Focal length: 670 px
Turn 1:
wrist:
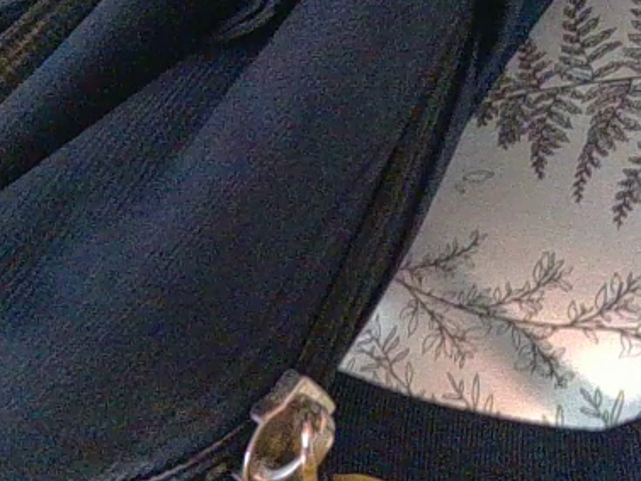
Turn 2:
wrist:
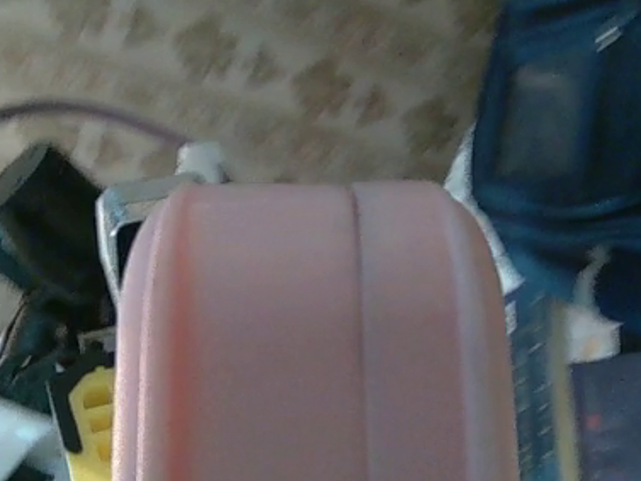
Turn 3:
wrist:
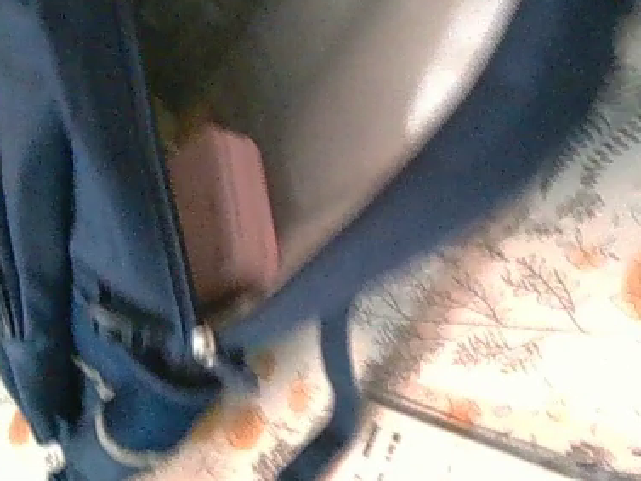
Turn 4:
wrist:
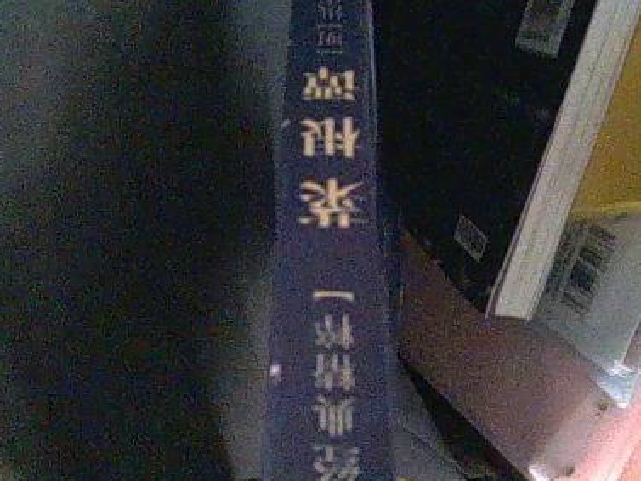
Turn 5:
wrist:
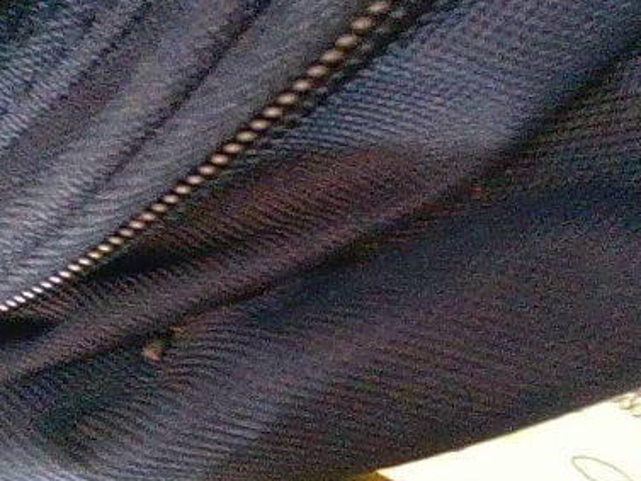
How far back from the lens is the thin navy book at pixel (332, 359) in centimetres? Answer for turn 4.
6.3

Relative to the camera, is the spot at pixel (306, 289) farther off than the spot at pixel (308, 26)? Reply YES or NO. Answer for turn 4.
NO.

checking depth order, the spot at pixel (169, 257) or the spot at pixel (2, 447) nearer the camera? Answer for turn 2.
spot at pixel (169, 257)

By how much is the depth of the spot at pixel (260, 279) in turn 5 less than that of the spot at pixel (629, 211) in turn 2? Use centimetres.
26.9

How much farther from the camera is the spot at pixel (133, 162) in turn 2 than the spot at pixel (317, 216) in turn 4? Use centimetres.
67.4

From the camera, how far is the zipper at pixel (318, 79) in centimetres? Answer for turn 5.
7.5

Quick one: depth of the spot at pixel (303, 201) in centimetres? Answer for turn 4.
7.3

